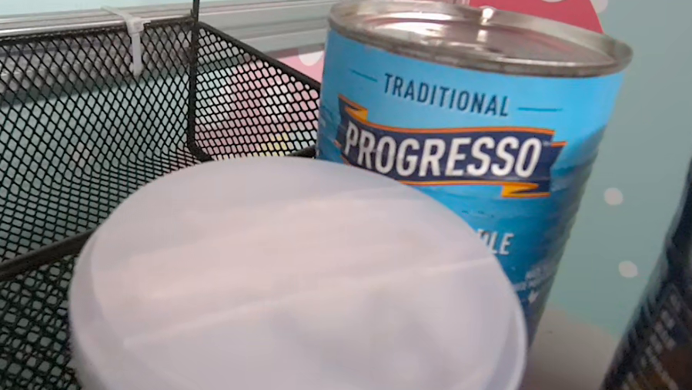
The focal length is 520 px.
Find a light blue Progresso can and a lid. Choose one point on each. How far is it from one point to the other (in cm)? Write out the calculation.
Light blue Progresso can: pixel (468, 101), depth ≈ 12.3 cm
Lid: pixel (299, 335), depth ≈ 7.6 cm
Difference in the image plane ≈ 5.7 cm
Depth difference = 12.3 - 7.6 = 4.7 cm
Distance = sqrt(difference in the image plane^2 + depth difference^2) = sqrt(5.7^2 + 4.7^2) = 7.4 cm
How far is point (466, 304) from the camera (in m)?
0.08
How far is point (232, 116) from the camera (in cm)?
31.2
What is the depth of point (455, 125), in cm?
12.6
